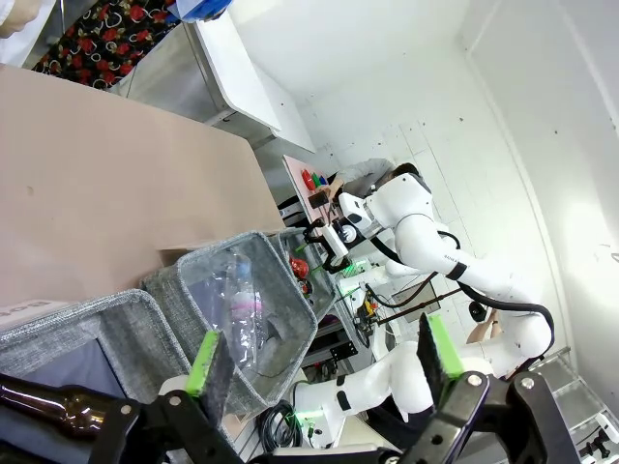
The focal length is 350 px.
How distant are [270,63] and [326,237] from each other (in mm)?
2488

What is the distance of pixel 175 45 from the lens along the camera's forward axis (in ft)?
5.932

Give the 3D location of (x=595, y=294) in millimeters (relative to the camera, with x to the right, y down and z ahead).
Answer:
(2502, 501, 2312)

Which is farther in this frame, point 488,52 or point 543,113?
point 488,52

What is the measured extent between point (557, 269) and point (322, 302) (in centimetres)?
313.9

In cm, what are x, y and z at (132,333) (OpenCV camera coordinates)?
(-19.1, 10.4, 33.4)

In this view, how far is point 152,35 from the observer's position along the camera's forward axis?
0.984 metres

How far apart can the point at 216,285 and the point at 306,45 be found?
264.4 cm

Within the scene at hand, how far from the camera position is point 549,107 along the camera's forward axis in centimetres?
215.4

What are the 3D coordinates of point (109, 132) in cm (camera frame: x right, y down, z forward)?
(-31.5, -16.4, 47.4)

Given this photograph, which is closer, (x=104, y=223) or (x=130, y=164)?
(x=104, y=223)

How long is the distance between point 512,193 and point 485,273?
2996mm

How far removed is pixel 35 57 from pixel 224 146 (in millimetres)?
1368

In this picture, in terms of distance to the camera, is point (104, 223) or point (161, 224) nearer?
point (104, 223)

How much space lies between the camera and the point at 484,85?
3018 millimetres

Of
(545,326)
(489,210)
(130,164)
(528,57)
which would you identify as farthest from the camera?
(489,210)

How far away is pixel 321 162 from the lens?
12.161 feet

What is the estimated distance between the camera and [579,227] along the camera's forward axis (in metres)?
2.325

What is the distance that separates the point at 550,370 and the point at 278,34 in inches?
171.62

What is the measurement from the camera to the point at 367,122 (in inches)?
138.68

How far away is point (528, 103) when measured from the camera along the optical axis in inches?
95.39

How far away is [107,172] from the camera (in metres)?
0.443

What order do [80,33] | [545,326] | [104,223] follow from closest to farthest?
[104,223], [545,326], [80,33]
